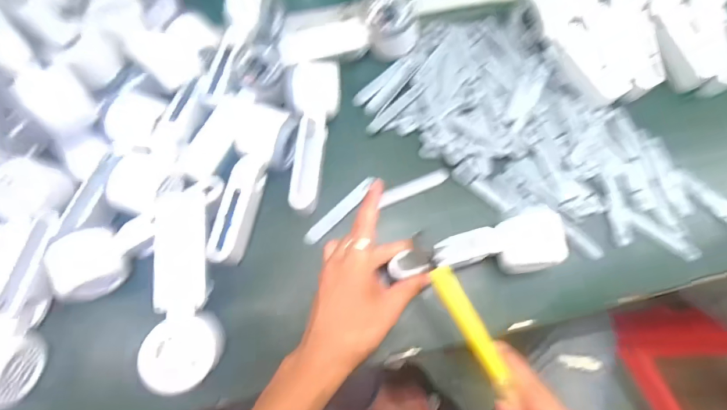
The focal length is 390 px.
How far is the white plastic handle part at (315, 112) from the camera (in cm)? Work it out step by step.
Edges: (311, 62), (311, 212)
True span ≈ 15.8 cm
Apparent span = 212 - 62 = 150 px
Distance from the camera = focal length × true span / apparent span = 390 × 15.8 / 150 = 41.1 cm
